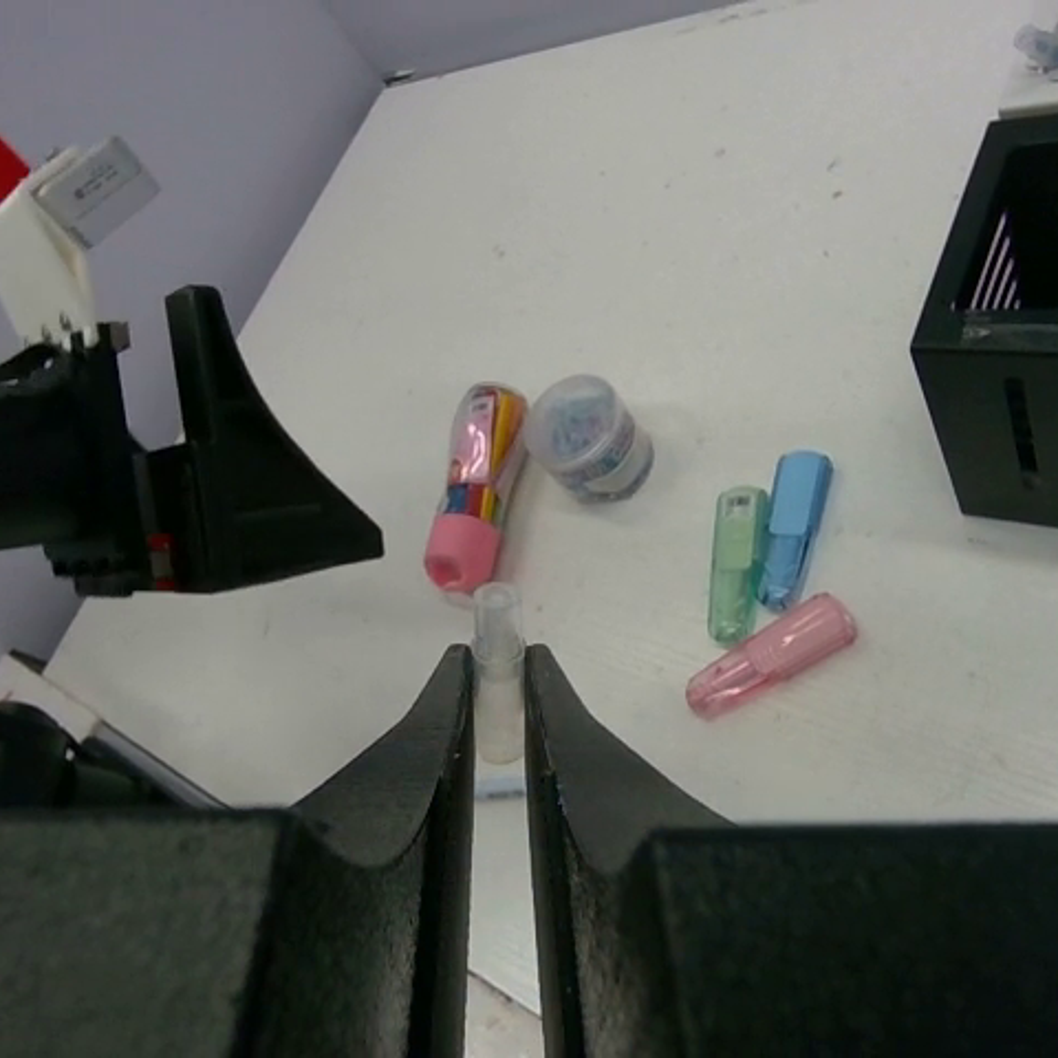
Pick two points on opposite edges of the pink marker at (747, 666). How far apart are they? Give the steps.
Physical span ≈ 8.4 cm
Endpoints: (688, 699), (846, 612)
Apparent span = √((846 − 688)² + (699 − 612)²) = 180 px
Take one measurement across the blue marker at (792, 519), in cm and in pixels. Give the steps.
Physical span ≈ 8.3 cm
Endpoints: (770, 609), (809, 453)
Apparent span = √((809 − 770)² + (609 − 453)²) = 161 px
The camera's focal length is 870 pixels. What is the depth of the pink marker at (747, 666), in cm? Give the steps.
Depth = focal length × physical span / apparent span = 870 × 8.4 / 180 = 40.6 cm
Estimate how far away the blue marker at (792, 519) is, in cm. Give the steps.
Depth = focal length × physical span / apparent span = 870 × 8.3 / 161 = 44.9 cm
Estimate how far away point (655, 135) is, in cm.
64.8
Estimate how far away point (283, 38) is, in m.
0.90
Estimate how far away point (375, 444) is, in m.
0.66
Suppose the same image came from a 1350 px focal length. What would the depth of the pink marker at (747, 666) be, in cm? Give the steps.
Depth = focal length × physical span / apparent span = 1350 × 8.4 / 180 = 63.0 cm
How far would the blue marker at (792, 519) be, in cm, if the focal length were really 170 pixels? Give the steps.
Depth = focal length × physical span / apparent span = 170 × 8.3 / 161 = 8.8 cm
